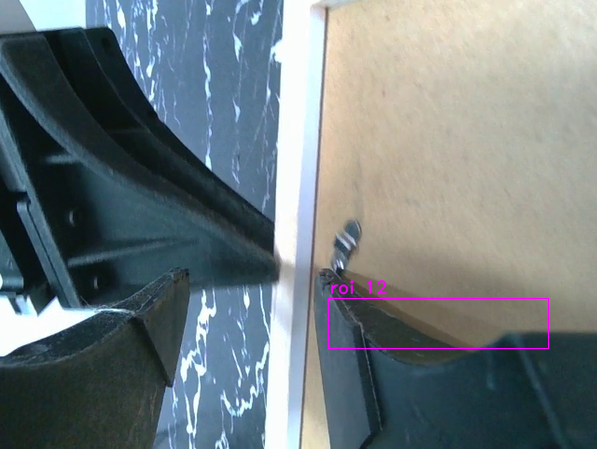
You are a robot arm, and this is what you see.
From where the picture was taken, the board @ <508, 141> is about 10.1 cm away.
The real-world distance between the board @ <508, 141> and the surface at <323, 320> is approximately 6.8 cm.
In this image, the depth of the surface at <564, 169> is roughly 9.2 cm.
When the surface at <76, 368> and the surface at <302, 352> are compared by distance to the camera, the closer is the surface at <76, 368>.
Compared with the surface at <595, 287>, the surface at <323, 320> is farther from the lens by 3.3 cm.
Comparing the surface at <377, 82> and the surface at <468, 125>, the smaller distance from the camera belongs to the surface at <468, 125>.
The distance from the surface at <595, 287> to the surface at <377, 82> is 8.1 cm.
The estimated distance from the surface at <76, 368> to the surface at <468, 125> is 10.4 cm.
